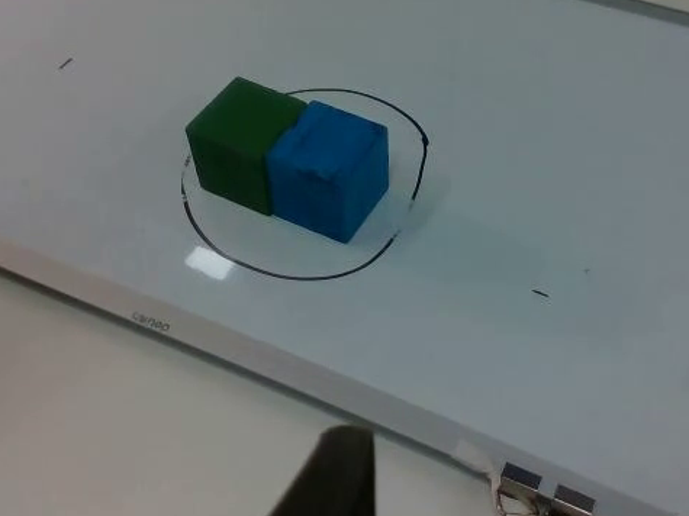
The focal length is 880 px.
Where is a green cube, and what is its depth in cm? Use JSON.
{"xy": [231, 136], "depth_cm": 48.2}
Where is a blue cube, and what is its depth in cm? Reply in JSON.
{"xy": [328, 165], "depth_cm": 46.7}
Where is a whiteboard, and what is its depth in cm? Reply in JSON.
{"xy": [553, 308], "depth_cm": 47.2}
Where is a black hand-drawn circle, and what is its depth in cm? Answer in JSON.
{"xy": [424, 138], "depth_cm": 55.8}
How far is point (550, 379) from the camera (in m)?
0.44
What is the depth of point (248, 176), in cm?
48.6
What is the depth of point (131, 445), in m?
0.42
